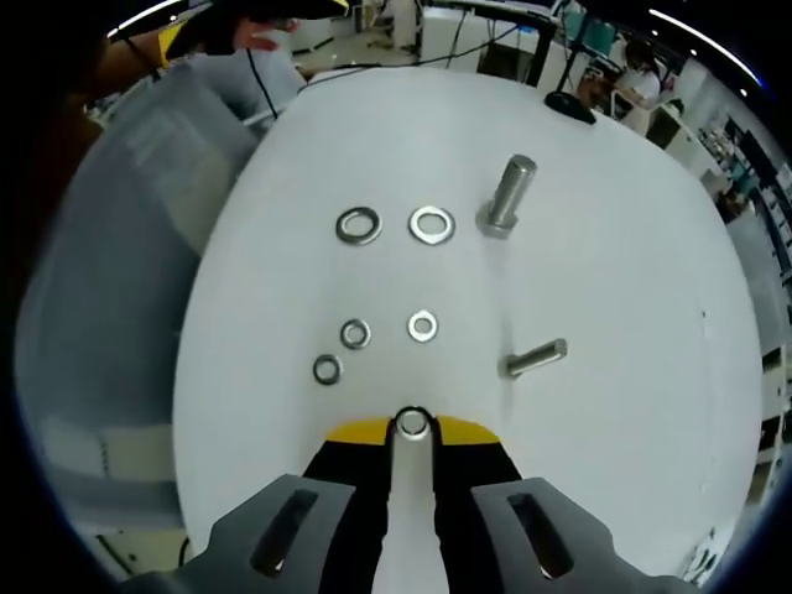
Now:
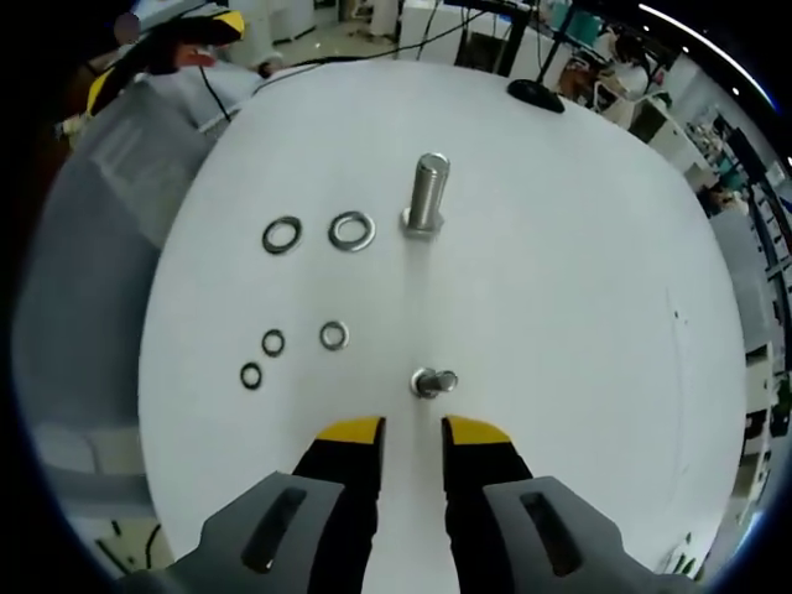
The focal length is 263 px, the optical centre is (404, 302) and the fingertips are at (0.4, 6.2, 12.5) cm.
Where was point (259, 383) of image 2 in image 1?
[337, 376]
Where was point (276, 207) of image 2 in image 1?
[348, 197]
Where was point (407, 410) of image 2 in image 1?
[492, 402]
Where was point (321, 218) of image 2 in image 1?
[398, 211]
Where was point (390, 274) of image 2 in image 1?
[472, 267]
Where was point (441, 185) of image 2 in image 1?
[526, 183]
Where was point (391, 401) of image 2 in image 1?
[480, 393]
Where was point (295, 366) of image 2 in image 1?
[380, 358]
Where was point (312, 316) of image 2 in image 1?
[396, 306]
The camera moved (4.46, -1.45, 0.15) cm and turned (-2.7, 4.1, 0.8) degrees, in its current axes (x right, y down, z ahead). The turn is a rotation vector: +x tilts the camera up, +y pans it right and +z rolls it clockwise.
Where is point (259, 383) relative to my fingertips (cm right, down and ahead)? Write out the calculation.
Same point in image 1: (337, 376)
Lens distortion: too large to triangulate
Depth by eye ≈ 14.8 cm
Right of the camera ≈ -9.5 cm
Down from the camera ≈ 5.4 cm
From the fingertips = (right, down, depth) - fingertips = (-9.5, 5.4, 14.8) - (0.4, 6.2, 12.5) = (-9.9, -0.8, 2.3) cm
Would closing now pinch that exact spot? no
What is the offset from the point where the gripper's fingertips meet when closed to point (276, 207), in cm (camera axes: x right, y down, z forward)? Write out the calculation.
Same point in image 1: (348, 197)
Lens distortion: too large to triangulate
Depth by eye ≈ 19.2 cm
Right of the camera ≈ -10.8 cm
Down from the camera ≈ -8.0 cm
From the fingertips = (right, down, depth) - fingertips = (-10.8, -8.0, 19.2) - (0.4, 6.2, 12.5) = (-11.2, -14.2, 6.7) cm
Would closing now pinch that exact spot? no
